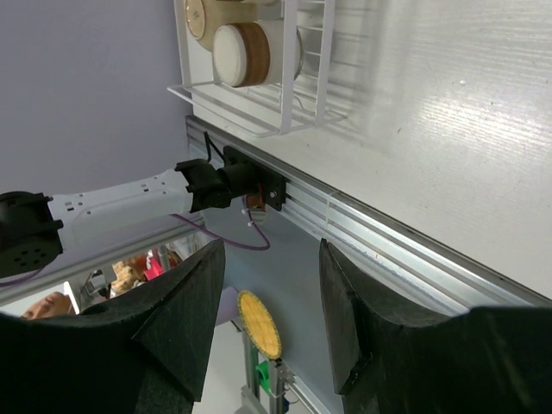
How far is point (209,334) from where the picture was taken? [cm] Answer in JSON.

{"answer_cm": 11.8}

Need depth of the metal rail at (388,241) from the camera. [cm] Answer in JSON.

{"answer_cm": 44.5}

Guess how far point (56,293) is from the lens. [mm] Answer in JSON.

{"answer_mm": 1576}

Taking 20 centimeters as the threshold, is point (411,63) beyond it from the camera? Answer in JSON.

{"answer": true}

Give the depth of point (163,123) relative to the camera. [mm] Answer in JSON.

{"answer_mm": 815}

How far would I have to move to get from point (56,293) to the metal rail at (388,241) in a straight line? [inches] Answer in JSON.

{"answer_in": 66.6}

